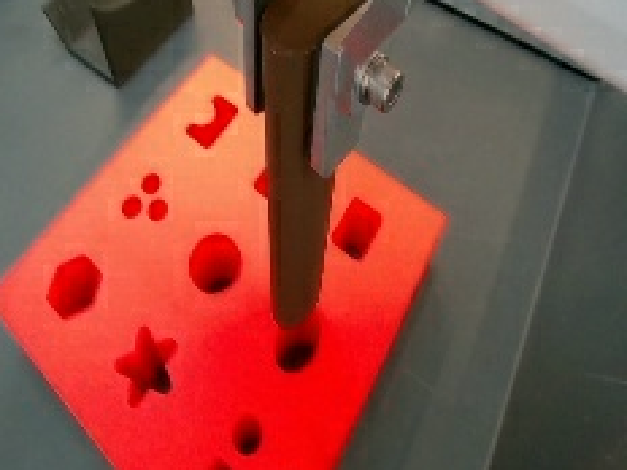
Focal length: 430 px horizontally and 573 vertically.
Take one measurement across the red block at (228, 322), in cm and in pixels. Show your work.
True span ≈ 23.2 cm
Opposite edges: (65, 209), (359, 412)
Span in pixels = √((359 - 65)² + (412 - 209)²) = 357 px
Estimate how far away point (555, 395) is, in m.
0.258
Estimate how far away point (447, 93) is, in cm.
43.0
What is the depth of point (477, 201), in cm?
37.1
